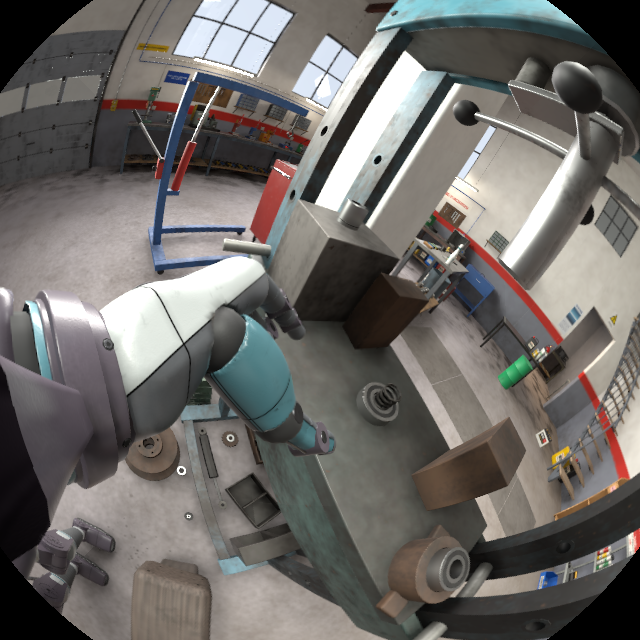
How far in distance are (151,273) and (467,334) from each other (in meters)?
4.571

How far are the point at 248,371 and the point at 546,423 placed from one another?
242.85 inches

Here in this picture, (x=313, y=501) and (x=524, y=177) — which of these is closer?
(x=313, y=501)

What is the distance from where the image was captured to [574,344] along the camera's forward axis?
4508 mm

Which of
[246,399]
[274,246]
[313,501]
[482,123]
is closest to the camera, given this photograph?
[246,399]

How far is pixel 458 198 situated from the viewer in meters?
4.302

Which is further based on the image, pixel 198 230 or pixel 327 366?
pixel 198 230

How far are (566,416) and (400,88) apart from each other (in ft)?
22.398

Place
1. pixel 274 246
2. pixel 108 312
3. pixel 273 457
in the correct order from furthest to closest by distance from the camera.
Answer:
pixel 274 246, pixel 273 457, pixel 108 312

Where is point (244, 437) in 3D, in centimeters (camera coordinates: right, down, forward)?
(-39.7, 61.8, 109.5)

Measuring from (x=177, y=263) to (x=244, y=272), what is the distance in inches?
73.79

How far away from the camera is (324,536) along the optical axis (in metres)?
0.253

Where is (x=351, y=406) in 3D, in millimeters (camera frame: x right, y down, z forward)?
(48, 132, 343)

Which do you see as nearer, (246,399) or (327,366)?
(246,399)

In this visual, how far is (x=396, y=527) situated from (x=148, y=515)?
1.089m

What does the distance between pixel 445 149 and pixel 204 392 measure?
1.473 meters

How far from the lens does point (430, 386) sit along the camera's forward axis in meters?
2.115

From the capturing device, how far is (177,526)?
0.613 metres

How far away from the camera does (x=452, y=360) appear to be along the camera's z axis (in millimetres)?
2705

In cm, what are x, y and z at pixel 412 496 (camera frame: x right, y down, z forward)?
(13.7, 26.1, 26.3)

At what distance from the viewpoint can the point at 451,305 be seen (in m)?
4.330

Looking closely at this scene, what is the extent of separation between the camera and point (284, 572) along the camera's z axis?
48.2 centimetres

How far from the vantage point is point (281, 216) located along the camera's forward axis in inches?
18.85
